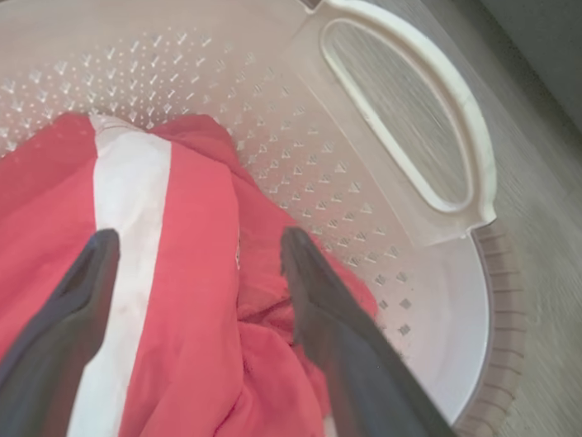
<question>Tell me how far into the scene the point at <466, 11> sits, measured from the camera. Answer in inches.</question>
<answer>It's 17.3 in away.</answer>
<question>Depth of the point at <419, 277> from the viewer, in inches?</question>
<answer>Maybe 8.0 in.</answer>
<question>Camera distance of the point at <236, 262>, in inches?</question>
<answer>Its depth is about 7.7 in.</answer>
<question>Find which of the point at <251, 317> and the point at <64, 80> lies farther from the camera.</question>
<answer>The point at <251, 317> is further away.</answer>
